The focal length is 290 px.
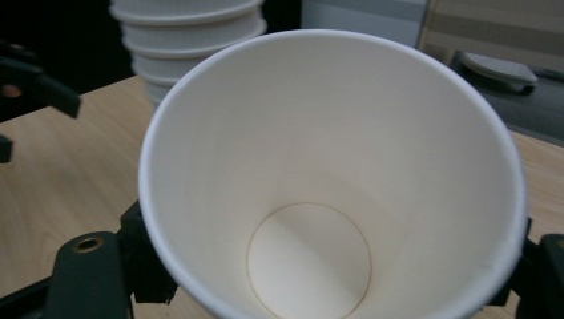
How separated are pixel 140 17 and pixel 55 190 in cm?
28.1

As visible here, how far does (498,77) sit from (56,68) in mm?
2127

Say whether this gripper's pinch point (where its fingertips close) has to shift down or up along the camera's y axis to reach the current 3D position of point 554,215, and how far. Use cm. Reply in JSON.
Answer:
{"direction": "down", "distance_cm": 4.4}

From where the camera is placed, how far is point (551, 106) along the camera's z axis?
1.488 m

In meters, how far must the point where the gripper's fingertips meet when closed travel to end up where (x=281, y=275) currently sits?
0.039

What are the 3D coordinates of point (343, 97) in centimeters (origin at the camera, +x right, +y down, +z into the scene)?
(2.0, -2.0, 9.3)

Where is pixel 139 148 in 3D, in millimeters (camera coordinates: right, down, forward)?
(-182, -16, 369)

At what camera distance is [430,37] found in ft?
4.460

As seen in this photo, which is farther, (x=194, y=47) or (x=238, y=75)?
(x=194, y=47)

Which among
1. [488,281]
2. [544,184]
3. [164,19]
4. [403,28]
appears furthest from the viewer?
[403,28]

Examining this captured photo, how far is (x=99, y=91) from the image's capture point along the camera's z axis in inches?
19.62

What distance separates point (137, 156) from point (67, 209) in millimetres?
94

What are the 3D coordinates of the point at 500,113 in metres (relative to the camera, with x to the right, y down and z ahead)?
(1.127, -0.239, 1.465)

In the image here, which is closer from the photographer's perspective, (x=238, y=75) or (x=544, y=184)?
(x=238, y=75)

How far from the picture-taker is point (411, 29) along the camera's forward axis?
1362 millimetres

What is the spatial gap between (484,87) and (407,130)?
2009 millimetres

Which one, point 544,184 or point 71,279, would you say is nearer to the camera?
point 71,279

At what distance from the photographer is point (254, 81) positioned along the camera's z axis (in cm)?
8.8

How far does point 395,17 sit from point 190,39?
59.59 inches

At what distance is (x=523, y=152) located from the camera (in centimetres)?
33.9

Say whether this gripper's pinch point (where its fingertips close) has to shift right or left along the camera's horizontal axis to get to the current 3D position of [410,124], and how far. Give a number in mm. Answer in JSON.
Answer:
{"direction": "right", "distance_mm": 29}

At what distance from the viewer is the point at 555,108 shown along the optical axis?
148.0 centimetres

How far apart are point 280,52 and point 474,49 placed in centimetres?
152.8

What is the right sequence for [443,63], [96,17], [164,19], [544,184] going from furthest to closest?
[443,63], [96,17], [544,184], [164,19]

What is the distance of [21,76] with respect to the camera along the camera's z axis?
9.65 inches

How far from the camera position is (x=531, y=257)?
6.1cm

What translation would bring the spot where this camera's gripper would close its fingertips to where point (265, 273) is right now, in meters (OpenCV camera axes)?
(-0.015, 0.037, 0.003)
